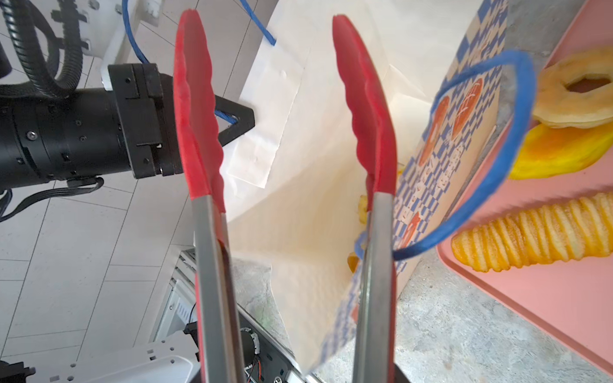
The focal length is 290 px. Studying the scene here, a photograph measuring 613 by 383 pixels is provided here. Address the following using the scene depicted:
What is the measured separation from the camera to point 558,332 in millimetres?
323

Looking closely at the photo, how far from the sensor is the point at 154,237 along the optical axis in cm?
69.2

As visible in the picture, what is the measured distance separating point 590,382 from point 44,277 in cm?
85.6

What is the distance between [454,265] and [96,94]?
422mm

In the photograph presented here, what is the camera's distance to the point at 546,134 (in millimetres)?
338

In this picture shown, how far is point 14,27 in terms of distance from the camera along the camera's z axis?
0.140 m

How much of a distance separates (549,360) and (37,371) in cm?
58.7

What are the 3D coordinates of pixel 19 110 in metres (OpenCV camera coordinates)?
(-0.182, -0.048, 0.183)

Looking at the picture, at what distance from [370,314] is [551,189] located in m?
0.387

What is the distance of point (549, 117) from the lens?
0.331 meters

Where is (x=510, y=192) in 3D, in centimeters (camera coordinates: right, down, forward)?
(25.8, 0.2, 37.6)

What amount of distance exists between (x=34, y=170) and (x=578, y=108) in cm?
48.0

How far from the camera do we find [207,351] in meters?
0.078

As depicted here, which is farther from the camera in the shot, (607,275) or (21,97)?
(607,275)

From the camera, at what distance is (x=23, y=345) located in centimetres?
56.1

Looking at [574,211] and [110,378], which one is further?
[110,378]

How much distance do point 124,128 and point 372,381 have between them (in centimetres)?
19.7

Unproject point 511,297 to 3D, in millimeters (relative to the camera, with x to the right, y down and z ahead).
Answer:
(249, 121, 354)

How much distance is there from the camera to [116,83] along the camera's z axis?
0.184 m

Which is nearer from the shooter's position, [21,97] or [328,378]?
[21,97]

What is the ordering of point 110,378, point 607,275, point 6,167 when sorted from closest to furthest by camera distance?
point 6,167 < point 607,275 < point 110,378

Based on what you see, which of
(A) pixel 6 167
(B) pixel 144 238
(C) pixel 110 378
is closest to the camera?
(A) pixel 6 167

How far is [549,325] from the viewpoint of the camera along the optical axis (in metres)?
0.329
